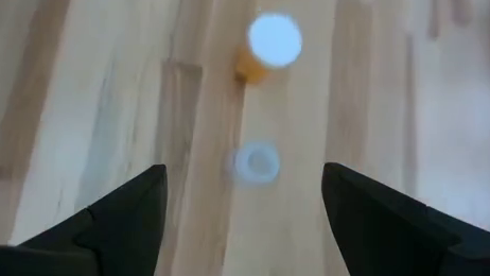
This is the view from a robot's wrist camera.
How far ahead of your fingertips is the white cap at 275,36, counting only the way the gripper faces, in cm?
18.8 centimeters
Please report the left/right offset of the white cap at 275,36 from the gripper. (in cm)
3.9 centimeters to the right
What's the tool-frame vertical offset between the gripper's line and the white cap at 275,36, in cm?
2.4 centimeters up
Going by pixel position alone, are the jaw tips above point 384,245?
yes
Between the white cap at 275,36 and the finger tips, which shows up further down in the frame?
the finger tips
